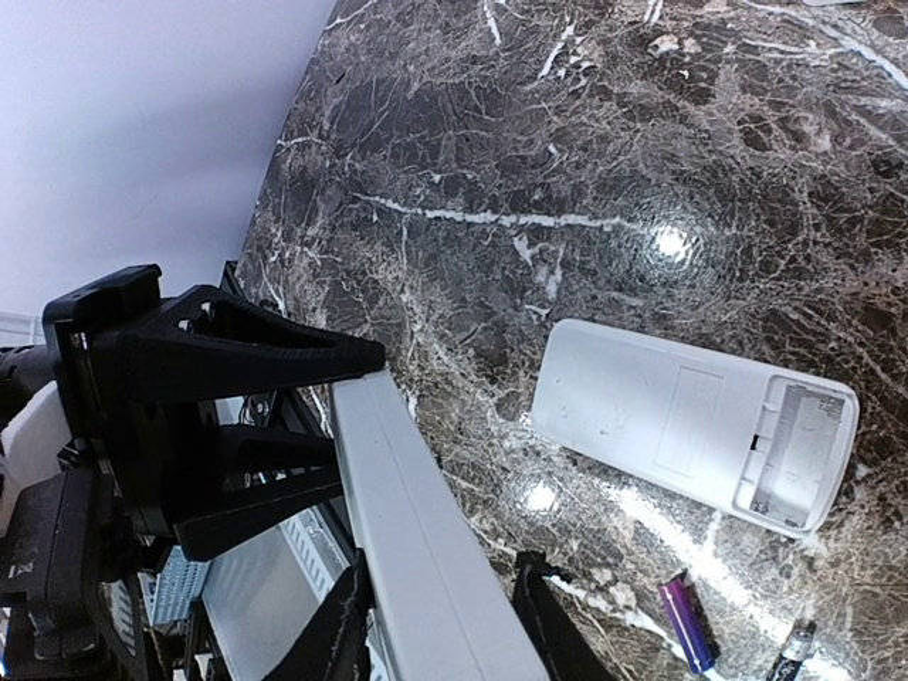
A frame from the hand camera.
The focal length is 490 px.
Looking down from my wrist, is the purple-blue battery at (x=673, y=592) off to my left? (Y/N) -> N
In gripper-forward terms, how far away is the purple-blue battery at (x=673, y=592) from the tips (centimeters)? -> 4 cm
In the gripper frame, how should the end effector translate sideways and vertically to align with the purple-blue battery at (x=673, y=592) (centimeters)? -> right 9 cm, down 7 cm
